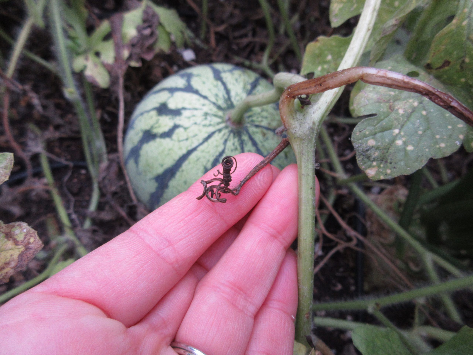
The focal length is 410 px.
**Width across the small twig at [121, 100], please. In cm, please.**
About 0.4 cm across.

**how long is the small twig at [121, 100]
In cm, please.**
About 17.2 cm.

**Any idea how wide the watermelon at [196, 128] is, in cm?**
Something like 13.6 cm.

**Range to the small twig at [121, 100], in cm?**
About 36.6 cm from the camera.

